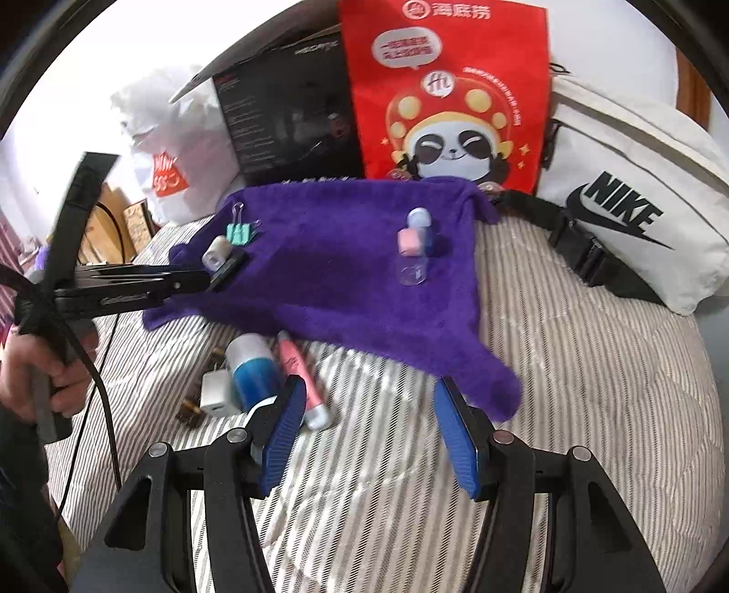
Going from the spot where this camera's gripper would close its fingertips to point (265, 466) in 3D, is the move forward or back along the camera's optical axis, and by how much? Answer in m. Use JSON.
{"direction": "back", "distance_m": 0.066}

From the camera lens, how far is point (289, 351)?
0.208m

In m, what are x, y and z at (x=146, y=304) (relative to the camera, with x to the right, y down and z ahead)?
(-0.144, -0.003, 0.139)

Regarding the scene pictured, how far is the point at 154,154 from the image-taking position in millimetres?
287

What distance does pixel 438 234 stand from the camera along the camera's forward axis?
28.3 centimetres

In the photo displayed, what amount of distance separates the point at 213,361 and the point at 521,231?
1.149 feet

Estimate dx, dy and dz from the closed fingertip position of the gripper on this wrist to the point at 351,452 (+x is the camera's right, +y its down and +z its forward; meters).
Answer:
(-0.014, 0.056, 0.037)

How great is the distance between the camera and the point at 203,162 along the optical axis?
13.26 inches

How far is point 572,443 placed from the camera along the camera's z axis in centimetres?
14.0

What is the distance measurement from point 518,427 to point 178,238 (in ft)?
1.773

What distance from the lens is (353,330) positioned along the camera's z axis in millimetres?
189

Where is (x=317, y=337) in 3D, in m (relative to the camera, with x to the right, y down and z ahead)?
(-0.041, 0.021, 0.213)

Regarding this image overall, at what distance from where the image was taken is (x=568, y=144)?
0.717 feet

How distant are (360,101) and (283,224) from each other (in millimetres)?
185

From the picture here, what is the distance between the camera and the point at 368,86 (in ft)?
0.817

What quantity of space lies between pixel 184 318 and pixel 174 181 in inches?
9.45

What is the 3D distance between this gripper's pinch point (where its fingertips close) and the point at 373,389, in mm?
67

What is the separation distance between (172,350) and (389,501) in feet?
0.831

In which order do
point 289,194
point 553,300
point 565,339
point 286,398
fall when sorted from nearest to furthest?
1. point 286,398
2. point 565,339
3. point 553,300
4. point 289,194

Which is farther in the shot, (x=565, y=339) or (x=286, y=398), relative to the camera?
(x=565, y=339)

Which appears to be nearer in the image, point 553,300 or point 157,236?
point 553,300

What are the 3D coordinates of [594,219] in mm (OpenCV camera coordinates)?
(254, -102, 230)

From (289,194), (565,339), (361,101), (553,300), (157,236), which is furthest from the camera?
(157,236)

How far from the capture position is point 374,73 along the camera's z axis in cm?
23.4

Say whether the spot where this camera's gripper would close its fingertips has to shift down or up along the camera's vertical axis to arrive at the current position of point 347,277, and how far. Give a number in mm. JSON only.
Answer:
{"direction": "up", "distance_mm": 67}

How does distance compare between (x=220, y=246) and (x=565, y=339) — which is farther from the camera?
(x=220, y=246)

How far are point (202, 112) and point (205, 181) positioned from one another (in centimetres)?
12.2
